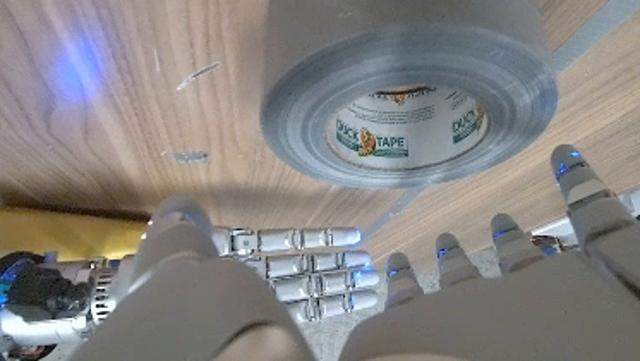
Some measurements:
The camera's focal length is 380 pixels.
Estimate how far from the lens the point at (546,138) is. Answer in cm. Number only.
28.7
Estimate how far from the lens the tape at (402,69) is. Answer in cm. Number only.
13.9
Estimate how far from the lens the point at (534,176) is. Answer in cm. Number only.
35.5
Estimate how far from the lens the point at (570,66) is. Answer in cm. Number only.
20.7
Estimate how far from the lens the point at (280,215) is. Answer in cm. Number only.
45.9
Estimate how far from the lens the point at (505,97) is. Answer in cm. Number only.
14.9
